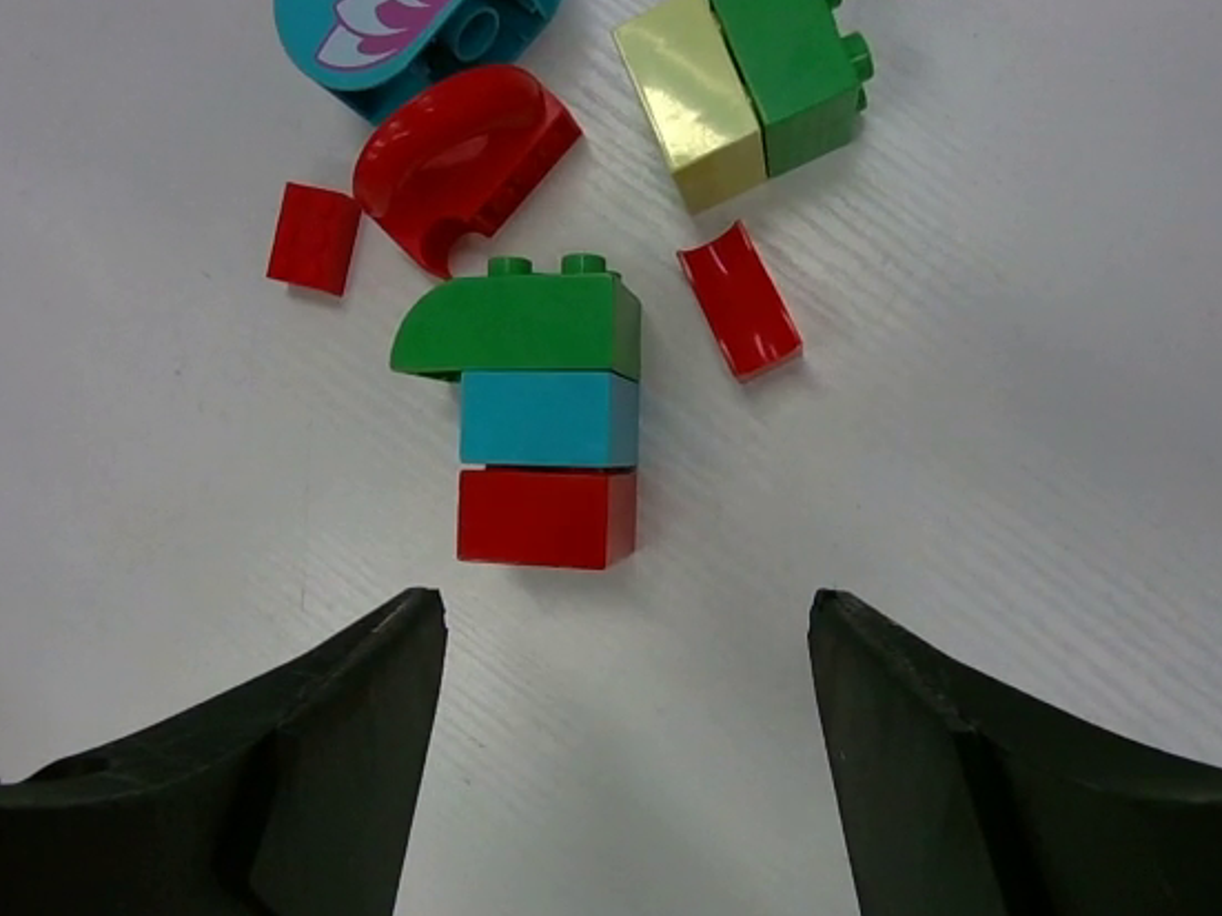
Input: With the photo rotated by one half turn, is the red lego near column 316, row 229 to the left or right of the green lego near column 803, row 74?
Output: right
Input: Suppose a bug flipped the camera feed horizontally. Would the red lego near column 316, row 229 then show up to the right or left of the green lego near column 803, row 74?
Output: right
